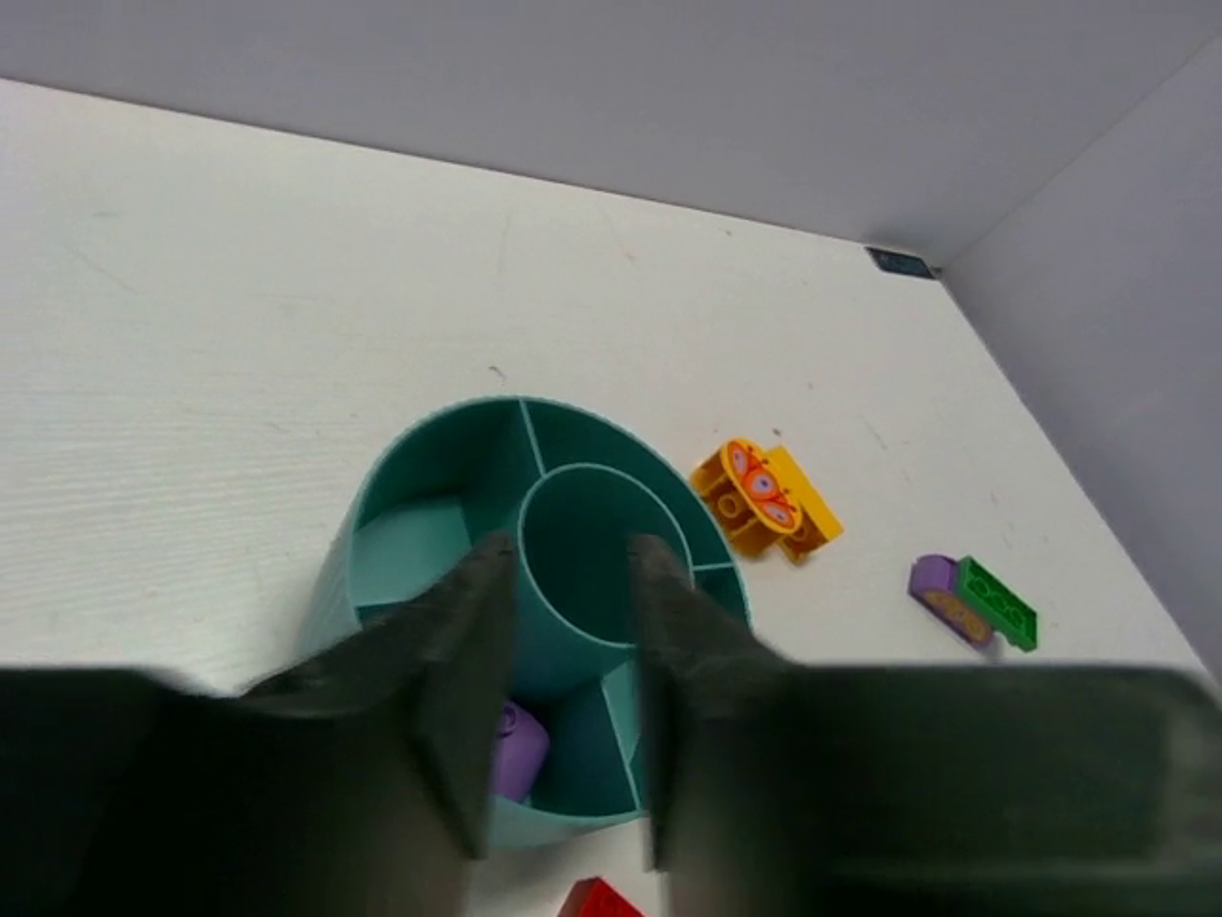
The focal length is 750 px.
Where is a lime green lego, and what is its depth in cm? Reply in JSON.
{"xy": [978, 587], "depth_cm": 48.0}
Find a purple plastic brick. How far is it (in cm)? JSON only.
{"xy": [524, 740], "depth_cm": 23.9}
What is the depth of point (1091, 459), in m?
0.755
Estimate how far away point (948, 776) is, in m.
0.031
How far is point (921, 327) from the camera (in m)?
0.720
